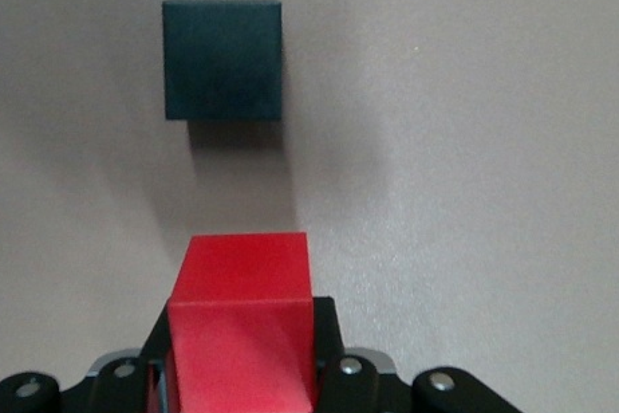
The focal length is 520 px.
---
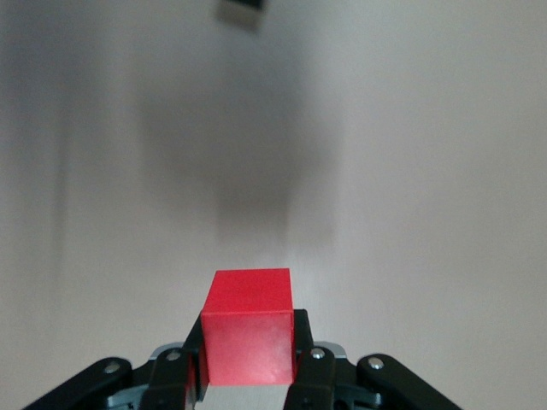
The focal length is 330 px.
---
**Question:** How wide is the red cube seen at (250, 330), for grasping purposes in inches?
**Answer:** 1.4 inches

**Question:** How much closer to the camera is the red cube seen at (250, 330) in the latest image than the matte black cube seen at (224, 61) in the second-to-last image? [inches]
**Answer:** 0.9 inches

